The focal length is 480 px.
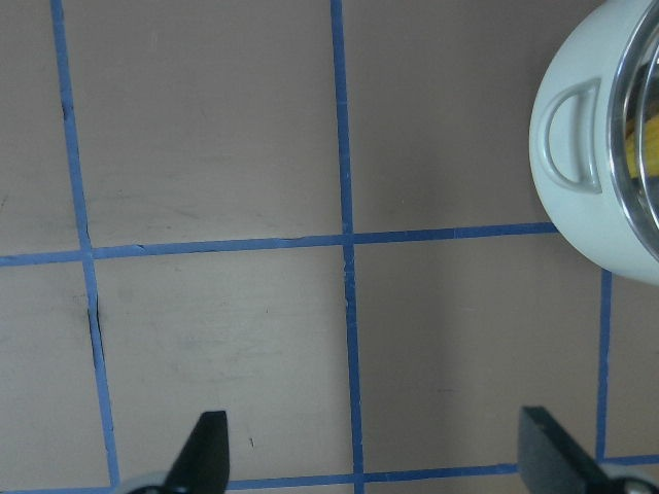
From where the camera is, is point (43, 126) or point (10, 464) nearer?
point (43, 126)

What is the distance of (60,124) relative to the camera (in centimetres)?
41.8

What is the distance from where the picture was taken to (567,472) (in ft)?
0.375

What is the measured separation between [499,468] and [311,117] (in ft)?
1.260

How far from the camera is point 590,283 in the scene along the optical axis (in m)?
0.445

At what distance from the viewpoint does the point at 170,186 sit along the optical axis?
0.426m

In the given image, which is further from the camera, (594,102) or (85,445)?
(85,445)

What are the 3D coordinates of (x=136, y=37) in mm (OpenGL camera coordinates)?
(-170, 179, -408)

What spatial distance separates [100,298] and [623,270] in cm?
44.4

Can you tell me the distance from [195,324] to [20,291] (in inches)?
6.43

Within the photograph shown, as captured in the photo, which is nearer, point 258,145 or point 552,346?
point 258,145

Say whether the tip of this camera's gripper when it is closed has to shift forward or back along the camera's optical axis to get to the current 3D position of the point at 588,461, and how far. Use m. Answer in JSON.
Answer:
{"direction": "back", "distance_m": 0.048}

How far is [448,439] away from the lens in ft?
1.524

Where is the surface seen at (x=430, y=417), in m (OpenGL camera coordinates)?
(0.094, -0.166, -0.461)

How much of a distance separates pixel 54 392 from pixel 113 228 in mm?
171

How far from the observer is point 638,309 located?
0.449 metres

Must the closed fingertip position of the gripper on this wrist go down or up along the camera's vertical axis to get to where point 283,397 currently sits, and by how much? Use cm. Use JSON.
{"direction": "down", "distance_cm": 8.7}

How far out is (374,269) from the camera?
44.0 cm

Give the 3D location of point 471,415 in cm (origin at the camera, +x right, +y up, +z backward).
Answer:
(13.3, -16.4, -46.1)

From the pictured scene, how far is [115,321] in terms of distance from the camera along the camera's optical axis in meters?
0.444

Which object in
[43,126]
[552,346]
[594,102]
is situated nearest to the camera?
[594,102]

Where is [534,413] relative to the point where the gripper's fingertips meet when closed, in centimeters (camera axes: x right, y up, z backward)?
(4.7, 1.0, 2.2)

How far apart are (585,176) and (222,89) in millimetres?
296

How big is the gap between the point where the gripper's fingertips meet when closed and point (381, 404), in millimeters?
314

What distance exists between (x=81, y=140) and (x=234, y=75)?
0.147 meters

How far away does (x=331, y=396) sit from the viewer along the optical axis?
0.457 meters

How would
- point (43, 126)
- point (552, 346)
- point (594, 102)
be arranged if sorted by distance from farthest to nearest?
point (552, 346), point (43, 126), point (594, 102)
